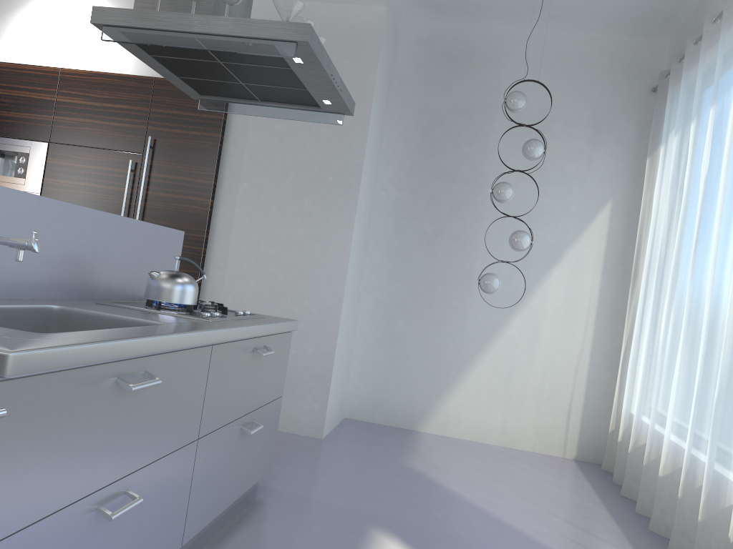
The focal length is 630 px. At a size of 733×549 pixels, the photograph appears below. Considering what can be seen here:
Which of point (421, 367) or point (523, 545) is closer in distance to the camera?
point (523, 545)

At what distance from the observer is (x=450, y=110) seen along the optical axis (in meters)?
5.43

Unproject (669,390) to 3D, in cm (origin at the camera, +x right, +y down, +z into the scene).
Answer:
(181, 69, 379)

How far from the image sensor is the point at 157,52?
9.28 feet

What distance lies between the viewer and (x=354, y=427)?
5.13 metres

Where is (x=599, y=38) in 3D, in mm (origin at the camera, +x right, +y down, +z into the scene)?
(1931, -1961, 5262)

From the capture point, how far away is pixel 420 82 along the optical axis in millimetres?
5481

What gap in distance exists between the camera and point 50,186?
4966mm

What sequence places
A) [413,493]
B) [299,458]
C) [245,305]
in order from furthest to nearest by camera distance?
[245,305]
[299,458]
[413,493]

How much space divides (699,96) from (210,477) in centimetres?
355

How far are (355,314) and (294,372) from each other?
2.67 feet

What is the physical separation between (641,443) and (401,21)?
3.80 metres

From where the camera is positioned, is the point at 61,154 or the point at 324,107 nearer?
the point at 324,107

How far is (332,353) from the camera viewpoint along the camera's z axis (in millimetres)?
4622

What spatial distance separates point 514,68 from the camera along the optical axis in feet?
17.6

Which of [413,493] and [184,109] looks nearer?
[413,493]

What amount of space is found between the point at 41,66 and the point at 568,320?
4693 millimetres

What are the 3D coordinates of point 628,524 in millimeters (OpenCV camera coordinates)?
(1522, 1452, 3684)

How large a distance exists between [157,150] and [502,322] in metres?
3.07

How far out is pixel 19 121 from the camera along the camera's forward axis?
5.03 meters

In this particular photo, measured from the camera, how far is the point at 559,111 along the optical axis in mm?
5288

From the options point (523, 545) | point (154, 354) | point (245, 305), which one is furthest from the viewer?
point (245, 305)

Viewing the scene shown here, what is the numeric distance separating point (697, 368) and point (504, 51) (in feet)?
10.5
